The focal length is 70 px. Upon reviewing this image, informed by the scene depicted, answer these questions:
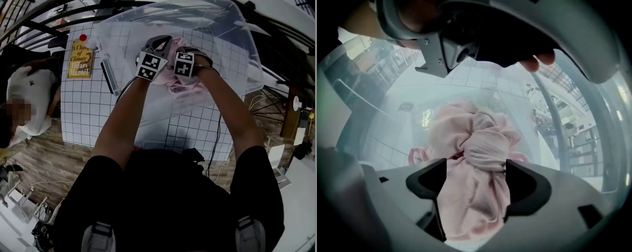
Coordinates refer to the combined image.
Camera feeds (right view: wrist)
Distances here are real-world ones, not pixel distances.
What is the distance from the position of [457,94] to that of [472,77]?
0.445 feet

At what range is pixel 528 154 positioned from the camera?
202 millimetres

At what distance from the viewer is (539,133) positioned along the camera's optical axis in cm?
23.5

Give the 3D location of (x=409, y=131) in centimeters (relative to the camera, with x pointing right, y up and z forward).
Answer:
(-22.1, -2.7, 20.5)

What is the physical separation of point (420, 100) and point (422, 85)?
9.9 centimetres

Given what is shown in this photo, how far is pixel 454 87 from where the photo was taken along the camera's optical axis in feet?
0.939

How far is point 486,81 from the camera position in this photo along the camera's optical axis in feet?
1.043

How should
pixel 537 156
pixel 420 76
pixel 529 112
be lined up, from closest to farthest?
pixel 537 156, pixel 529 112, pixel 420 76

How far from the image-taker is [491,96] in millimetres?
282

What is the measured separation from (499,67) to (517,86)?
18.9cm

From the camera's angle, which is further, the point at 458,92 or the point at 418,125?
the point at 458,92

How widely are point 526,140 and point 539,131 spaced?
0.288 ft

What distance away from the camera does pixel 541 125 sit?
25.2 centimetres

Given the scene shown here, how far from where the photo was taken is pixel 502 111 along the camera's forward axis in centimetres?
25.7

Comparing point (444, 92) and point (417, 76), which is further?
point (417, 76)

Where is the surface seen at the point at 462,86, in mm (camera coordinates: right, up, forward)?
(-50, 161, 292)

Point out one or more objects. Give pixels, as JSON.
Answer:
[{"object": "pink garment", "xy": [479, 148]}, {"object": "basket wall", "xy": [385, 123]}]

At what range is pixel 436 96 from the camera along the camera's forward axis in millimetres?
264
